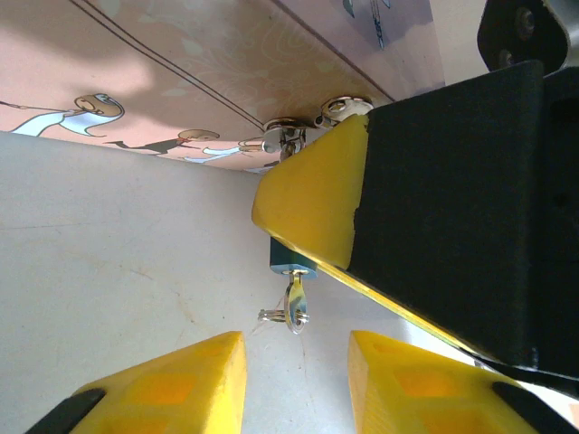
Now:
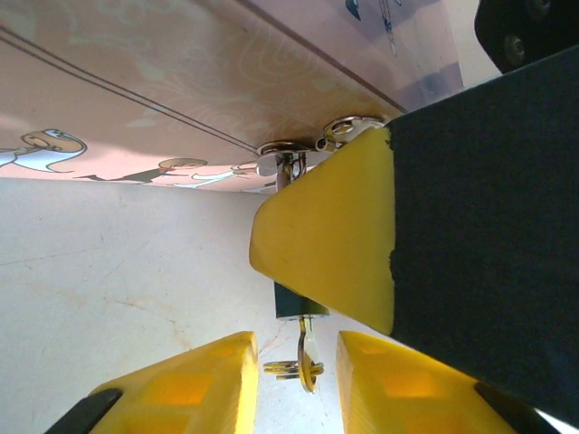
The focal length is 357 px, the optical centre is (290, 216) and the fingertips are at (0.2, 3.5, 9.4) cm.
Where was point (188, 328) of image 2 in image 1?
[191, 301]
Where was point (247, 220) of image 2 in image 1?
[246, 200]
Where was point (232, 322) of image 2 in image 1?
[229, 300]
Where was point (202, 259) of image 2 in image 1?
[205, 237]
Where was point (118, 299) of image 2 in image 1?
[132, 268]
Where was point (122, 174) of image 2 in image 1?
[144, 143]
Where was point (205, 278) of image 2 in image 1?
[208, 256]
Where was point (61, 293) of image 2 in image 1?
[84, 257]
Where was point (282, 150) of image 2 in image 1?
[286, 126]
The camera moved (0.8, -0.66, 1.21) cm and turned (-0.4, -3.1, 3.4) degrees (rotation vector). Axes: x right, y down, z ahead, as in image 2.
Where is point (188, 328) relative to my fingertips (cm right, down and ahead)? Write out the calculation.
In image 1: (191, 301)
Lens distortion: small
Corrected for the turn = (191, 301) rotated by (0.4, 3.1, -3.4) degrees = (217, 302)
Parallax in x = 217 - 188 = 29 px
Pixels from centre = 217 - 290 = -73 px
Depth = (focal length × move right - pixels from centre × move ahead) / parallax = (357 × 0.8 - (-73) × 1.21) / 29 = (285.6 - (-88.33)) / 29 = 373.93 / 29 = 12.9 cm
Right of the camera = (x - centre x) × depth / focal length = (188 - 290) × 12.9 / 357 = -3.7 cm
Down from the camera = (y - centre y) × depth / focal length = (328 - 216) × 12.9 / 357 = 4.0 cm
From the fingertips = (right, down, depth) - fingertips = (-3.7, 4.0, 12.9) - (0.2, 3.5, 9.4) = (-3.9, 0.5, 3.5) cm
If I closed now, would that point be between the fingertips? no
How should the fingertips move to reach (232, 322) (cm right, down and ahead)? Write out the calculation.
In image 1: (229, 300)
Lens distortion: small
Corrected for the turn = (229, 300) rotated by (0.4, 3.1, -3.4) degrees = (254, 300)
Parallax in x = 254 - 232 = 22 px
Pixels from centre = 254 - 290 = -36 px
Depth = (focal length × move right - pixels from centre × move ahead) / parallax = (357 × 0.8 - (-36) × 1.21) / 22 = (285.6 - (-43.56)) / 22 = 329.16 / 22 = 15.0 cm
Right of the camera = (x - centre x) × depth / focal length = (232 - 290) × 15.0 / 357 = -2.4 cm
Down from the camera = (y - centre y) × depth / focal length = (322 - 216) × 15.0 / 357 = 4.5 cm
From the fingertips = (right, down, depth) - fingertips = (-2.4, 4.5, 15.0) - (0.2, 3.5, 9.4) = (-2.6, 1.0, 5.6) cm
If I closed now, would that point be between the fingertips? no
